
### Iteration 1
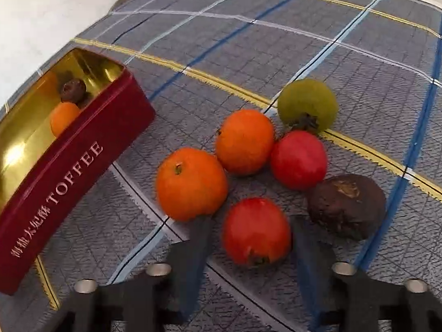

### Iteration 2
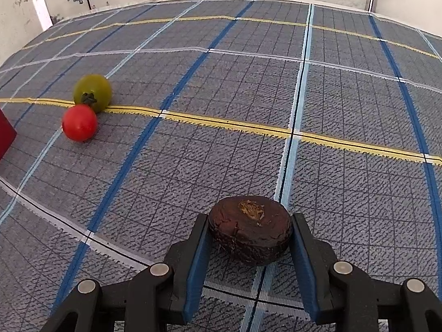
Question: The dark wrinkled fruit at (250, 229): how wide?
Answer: 3.4 cm

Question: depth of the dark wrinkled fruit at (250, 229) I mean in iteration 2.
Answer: 9.9 cm

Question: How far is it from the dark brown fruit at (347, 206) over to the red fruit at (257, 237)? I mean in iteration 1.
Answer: 4.1 cm

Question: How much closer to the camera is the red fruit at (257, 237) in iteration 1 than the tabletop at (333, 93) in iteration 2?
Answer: 9.7 cm

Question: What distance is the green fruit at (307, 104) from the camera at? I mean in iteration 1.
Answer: 13.6 cm

